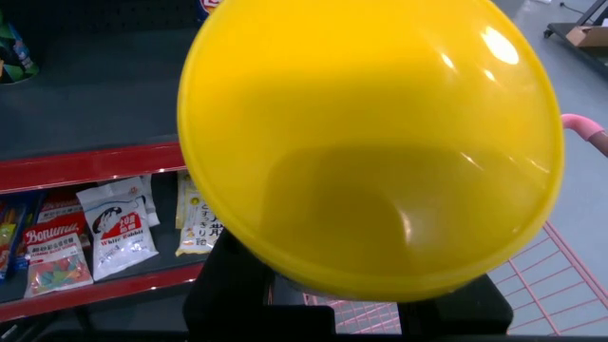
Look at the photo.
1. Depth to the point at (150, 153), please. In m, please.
That's 0.391 metres.
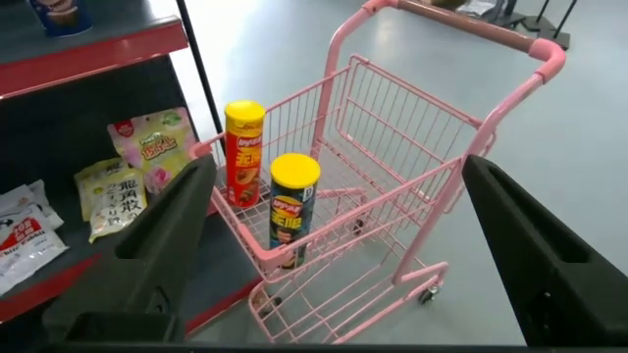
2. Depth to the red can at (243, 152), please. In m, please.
That's 0.567 metres.
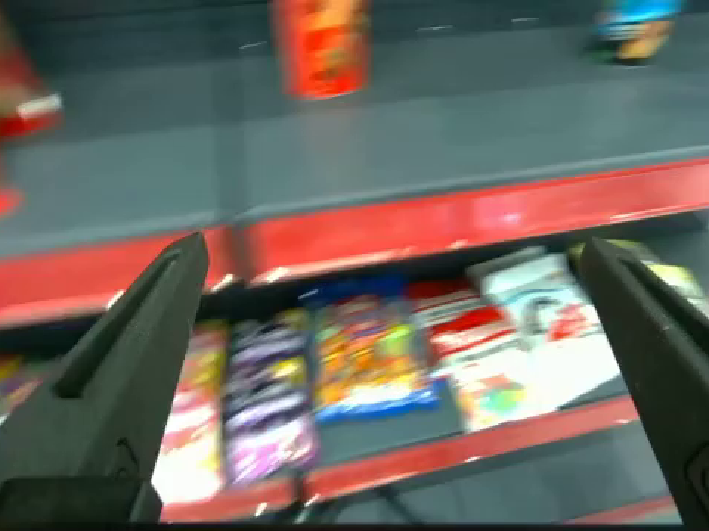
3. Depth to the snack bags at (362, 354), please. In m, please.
That's 0.693 metres.
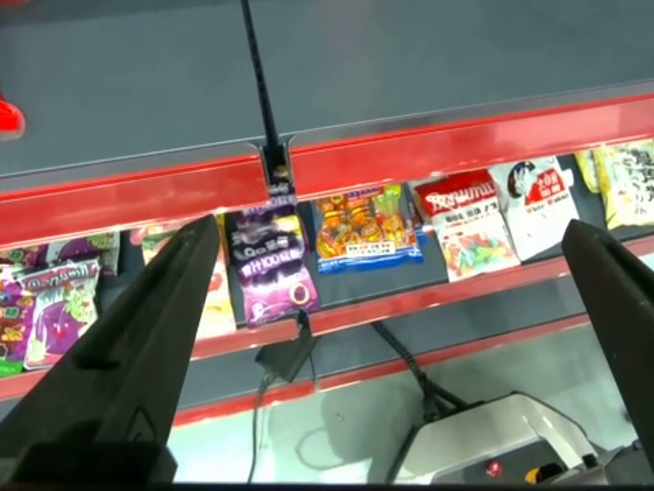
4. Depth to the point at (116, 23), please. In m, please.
That's 0.339 metres.
